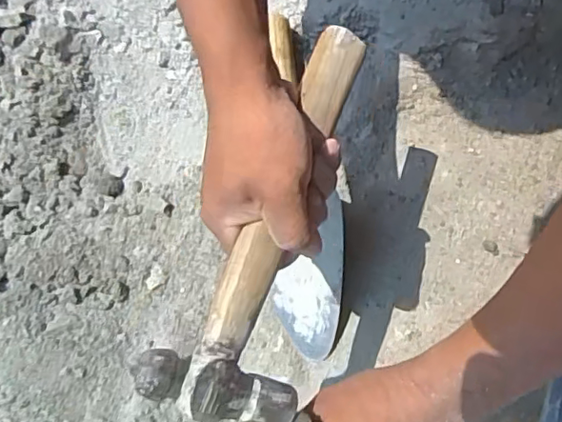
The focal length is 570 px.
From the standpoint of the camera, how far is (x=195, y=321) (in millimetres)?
511

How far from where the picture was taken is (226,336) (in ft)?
1.057

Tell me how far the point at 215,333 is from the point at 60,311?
9.18 inches

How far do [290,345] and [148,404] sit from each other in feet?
0.424

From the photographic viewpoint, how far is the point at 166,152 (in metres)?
0.556

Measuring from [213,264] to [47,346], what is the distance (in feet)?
0.489

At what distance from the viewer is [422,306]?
1.632 feet

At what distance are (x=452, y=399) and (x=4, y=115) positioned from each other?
47.3 cm

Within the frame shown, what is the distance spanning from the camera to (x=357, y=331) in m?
0.502

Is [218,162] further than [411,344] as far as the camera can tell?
No

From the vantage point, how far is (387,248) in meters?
0.517

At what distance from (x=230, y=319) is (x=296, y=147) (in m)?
0.103

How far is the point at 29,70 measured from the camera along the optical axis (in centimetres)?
57.4

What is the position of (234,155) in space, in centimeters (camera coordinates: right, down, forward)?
(-2.4, -3.0, 31.5)

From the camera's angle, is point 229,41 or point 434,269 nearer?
point 229,41

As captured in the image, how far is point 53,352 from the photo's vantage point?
0.492 meters

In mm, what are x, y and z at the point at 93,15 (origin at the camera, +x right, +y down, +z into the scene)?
(-189, -199, 606)

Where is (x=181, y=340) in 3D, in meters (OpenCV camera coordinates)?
(-0.085, 0.113, 0.509)

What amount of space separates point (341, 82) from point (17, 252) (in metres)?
0.317

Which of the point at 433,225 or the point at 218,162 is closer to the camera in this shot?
the point at 218,162

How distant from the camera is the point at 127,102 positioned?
58.2 centimetres
